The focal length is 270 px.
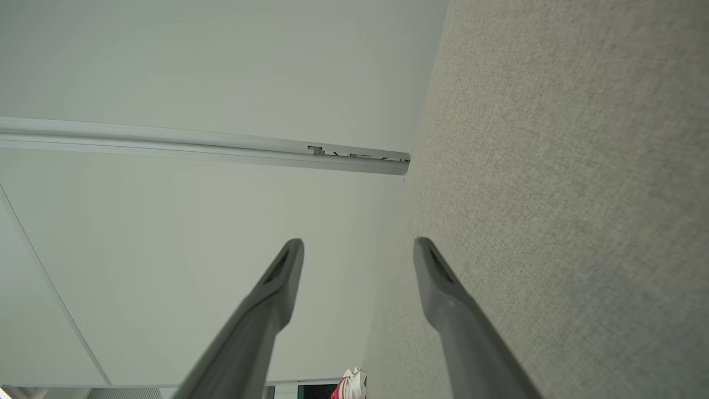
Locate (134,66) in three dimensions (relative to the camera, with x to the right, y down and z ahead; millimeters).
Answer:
(-461, -280, 566)

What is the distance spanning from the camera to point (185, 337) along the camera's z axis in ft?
3.06

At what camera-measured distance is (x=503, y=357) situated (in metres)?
0.06

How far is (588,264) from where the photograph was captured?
118 mm

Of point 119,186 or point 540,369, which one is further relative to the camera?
point 119,186

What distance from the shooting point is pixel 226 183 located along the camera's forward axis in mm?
709

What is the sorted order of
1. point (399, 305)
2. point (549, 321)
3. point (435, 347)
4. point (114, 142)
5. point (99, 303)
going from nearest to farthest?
1. point (549, 321)
2. point (435, 347)
3. point (399, 305)
4. point (114, 142)
5. point (99, 303)

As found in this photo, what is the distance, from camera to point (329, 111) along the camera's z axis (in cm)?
65.4

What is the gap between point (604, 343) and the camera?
10.8cm

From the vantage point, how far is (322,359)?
1.09 metres

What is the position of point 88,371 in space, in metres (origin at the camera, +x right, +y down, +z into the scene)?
(-0.965, 0.630, 0.947)

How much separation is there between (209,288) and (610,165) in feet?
3.19

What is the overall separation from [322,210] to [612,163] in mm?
700

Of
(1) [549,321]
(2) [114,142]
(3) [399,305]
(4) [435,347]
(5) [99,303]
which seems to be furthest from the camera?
(5) [99,303]

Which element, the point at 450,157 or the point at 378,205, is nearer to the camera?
the point at 450,157

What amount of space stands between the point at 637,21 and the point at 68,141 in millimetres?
920

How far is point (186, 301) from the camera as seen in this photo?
34.02 inches

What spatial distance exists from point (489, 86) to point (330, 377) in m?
1.25

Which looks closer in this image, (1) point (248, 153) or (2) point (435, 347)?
(2) point (435, 347)

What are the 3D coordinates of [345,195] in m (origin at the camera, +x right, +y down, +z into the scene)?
(-0.020, -0.009, 0.769)

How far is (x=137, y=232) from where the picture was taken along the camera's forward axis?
74.3 cm

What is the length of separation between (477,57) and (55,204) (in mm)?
1001

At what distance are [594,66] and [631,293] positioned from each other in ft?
0.34
